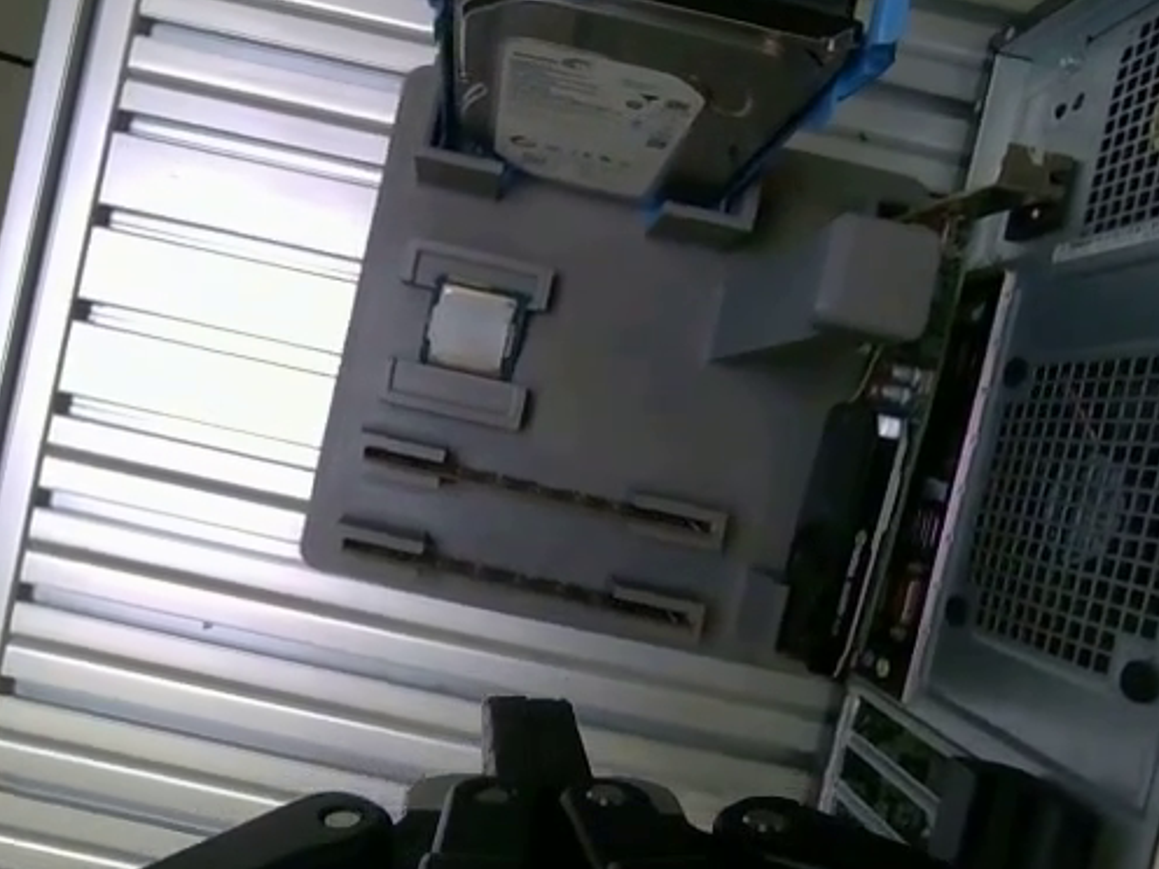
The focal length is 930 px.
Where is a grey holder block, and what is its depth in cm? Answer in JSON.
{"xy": [854, 286], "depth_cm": 23.3}
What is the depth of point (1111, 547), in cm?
24.7
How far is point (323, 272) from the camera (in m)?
0.376
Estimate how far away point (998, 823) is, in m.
0.239
